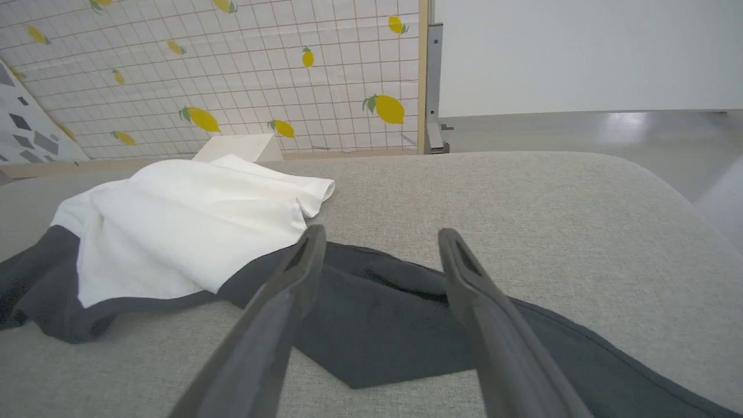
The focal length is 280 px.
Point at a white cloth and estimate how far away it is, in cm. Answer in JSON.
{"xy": [174, 225], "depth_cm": 25.3}
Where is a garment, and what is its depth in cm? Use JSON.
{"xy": [380, 334], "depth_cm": 20.3}
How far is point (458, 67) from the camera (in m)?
0.860
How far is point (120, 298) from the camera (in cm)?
22.9
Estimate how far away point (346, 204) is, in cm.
31.3
